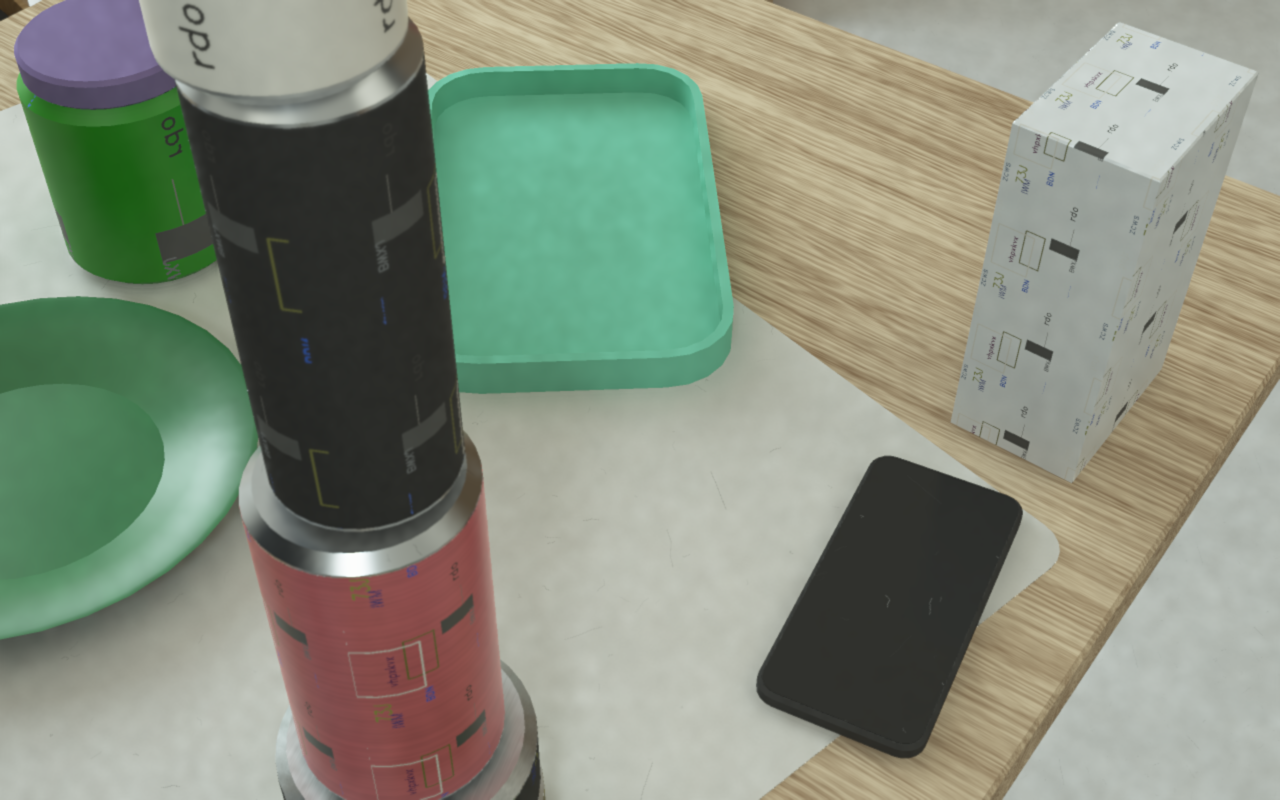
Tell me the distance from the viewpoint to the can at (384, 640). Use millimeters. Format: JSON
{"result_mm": 428}
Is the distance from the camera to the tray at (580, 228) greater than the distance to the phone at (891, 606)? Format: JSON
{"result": true}
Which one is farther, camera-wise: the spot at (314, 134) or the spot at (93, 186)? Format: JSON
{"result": "spot at (93, 186)"}
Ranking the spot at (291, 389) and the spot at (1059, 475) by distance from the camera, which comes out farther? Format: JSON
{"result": "spot at (1059, 475)"}
